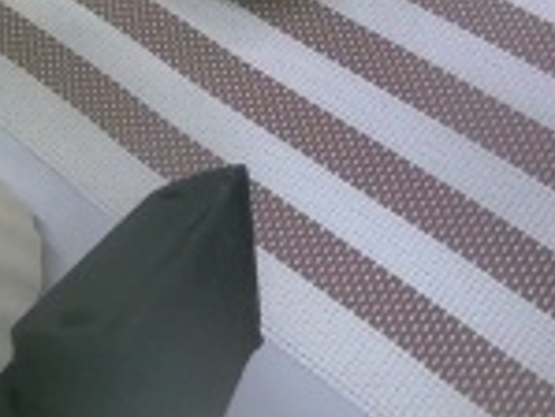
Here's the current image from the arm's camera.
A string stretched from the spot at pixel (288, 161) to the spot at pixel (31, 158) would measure 3 inches.
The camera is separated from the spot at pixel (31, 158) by 9 inches.
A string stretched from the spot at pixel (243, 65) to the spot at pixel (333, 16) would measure 1 inch.
